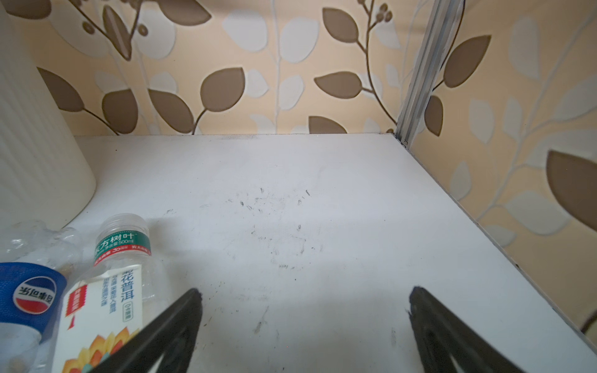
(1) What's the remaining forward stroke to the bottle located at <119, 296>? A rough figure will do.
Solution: 1 inch
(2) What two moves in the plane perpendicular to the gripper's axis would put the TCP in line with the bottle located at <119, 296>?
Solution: 0.123 m left / 0.036 m down
